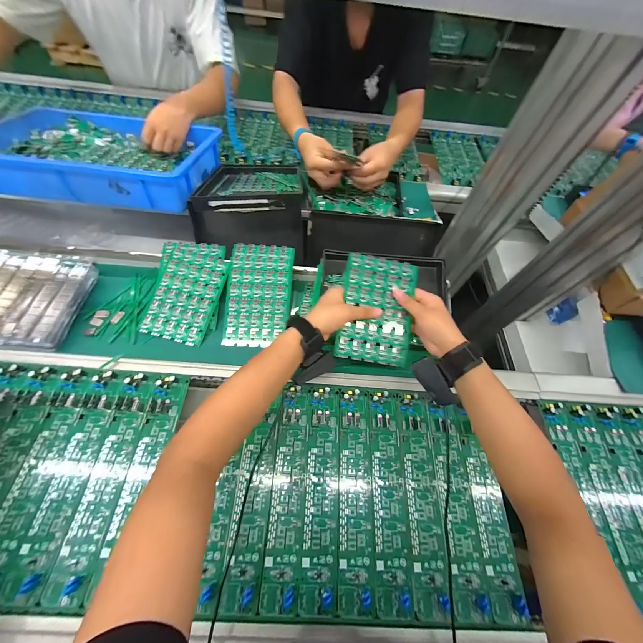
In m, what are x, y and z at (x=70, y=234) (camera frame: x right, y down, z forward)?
(-0.615, -0.214, 0.681)

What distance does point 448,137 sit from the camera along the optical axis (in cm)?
89.9

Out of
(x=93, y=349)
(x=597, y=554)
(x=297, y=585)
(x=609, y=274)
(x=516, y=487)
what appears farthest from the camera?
(x=609, y=274)

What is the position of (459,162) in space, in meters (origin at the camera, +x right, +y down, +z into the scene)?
(0.413, -0.477, 0.832)

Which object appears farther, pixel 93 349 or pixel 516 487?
pixel 93 349

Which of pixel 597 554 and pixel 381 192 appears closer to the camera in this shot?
pixel 597 554

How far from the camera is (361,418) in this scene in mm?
451

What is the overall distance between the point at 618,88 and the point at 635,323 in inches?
18.41

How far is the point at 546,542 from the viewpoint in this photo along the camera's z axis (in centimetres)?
26.9

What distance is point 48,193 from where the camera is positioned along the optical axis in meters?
0.522

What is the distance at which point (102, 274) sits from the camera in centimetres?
51.6

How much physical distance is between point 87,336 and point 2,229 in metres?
0.463

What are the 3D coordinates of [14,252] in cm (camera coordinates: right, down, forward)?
(-54.8, -12.3, 49.5)

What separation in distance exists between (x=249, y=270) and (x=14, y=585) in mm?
499

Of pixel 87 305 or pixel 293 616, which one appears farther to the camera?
pixel 87 305

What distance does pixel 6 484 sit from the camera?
37.1 cm

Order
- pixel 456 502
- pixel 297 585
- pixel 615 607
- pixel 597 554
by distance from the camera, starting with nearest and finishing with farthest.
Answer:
1. pixel 615 607
2. pixel 597 554
3. pixel 297 585
4. pixel 456 502

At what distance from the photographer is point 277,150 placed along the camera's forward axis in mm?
780

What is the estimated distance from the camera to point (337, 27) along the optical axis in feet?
2.416

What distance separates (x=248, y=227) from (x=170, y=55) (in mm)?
660

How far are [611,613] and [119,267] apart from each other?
765 millimetres

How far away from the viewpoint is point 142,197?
50.9 cm

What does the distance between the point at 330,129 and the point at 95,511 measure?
3.364 feet
